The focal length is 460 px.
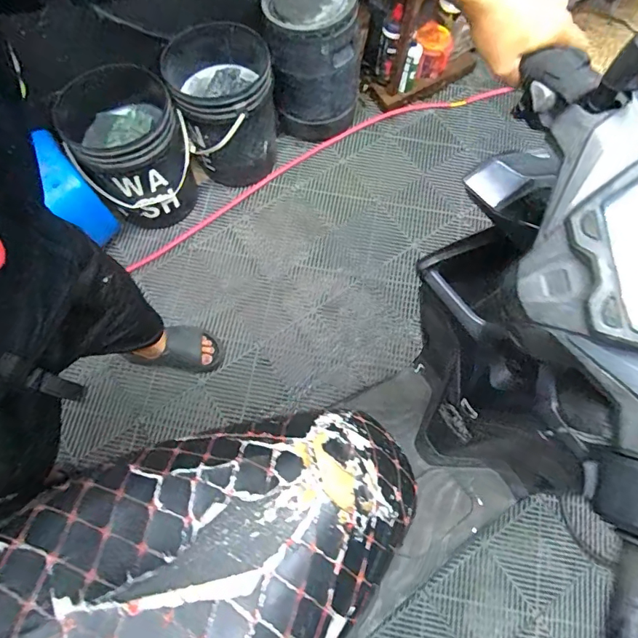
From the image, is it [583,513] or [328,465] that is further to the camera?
[583,513]

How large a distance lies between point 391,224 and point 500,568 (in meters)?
1.043

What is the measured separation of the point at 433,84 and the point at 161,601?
1.751m

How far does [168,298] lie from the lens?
4.567 feet

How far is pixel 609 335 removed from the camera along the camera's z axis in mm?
359

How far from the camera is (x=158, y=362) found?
1.331 metres

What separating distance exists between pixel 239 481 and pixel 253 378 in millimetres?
800

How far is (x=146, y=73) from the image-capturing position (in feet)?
4.072

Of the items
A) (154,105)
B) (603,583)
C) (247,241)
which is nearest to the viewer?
(603,583)

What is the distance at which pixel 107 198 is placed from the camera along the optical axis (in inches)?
53.16

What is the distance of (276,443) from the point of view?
57.8 cm

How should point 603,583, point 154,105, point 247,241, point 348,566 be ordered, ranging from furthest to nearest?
point 247,241 → point 154,105 → point 603,583 → point 348,566

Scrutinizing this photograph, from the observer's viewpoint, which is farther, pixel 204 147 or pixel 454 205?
pixel 454 205

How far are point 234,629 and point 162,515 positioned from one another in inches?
5.56

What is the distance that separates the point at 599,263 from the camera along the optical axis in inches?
14.34

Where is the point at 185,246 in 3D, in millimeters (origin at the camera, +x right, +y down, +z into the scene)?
(-427, -231, 1457)

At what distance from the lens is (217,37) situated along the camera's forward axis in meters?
1.343

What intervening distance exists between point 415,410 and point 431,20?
4.264 ft

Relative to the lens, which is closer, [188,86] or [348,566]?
[348,566]

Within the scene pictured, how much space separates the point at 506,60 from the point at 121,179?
1073 millimetres

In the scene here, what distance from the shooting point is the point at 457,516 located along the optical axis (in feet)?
3.138

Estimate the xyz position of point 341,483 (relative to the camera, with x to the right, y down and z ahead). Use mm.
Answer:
(27, 198, 548)

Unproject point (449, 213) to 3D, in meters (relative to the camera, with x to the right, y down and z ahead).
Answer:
(0.434, -0.350, 1.512)
